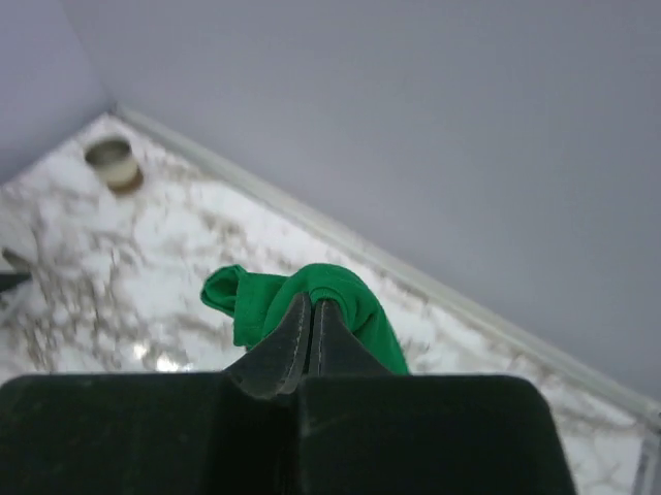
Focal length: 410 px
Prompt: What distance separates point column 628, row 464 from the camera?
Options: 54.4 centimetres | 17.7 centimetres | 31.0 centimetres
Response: 54.4 centimetres

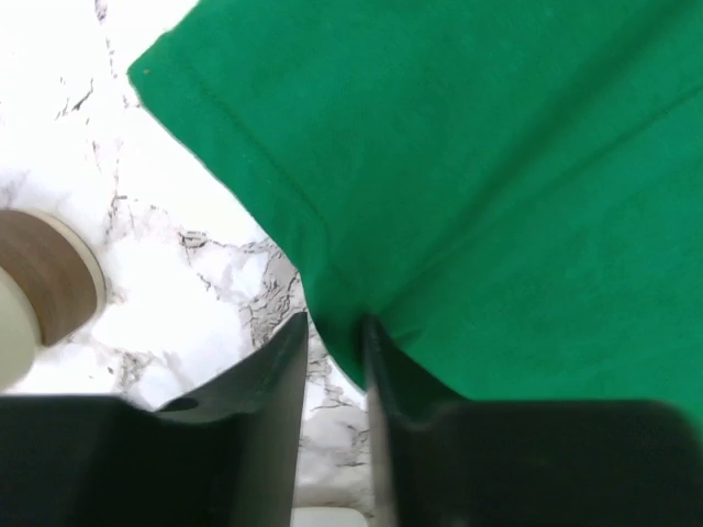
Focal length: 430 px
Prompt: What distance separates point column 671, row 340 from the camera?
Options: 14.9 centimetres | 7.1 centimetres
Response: 14.9 centimetres

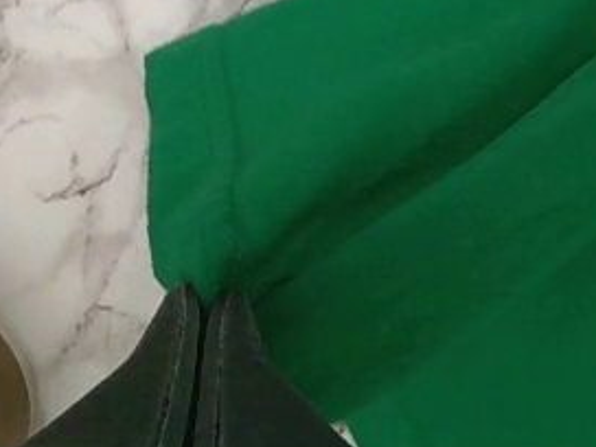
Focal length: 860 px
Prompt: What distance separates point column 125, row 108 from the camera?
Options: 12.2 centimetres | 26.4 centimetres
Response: 26.4 centimetres

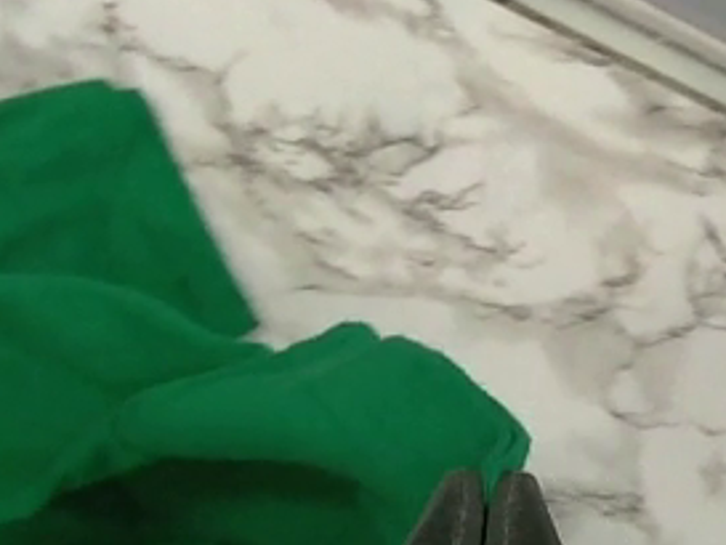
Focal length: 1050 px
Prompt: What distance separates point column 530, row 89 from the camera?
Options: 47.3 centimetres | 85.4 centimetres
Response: 47.3 centimetres

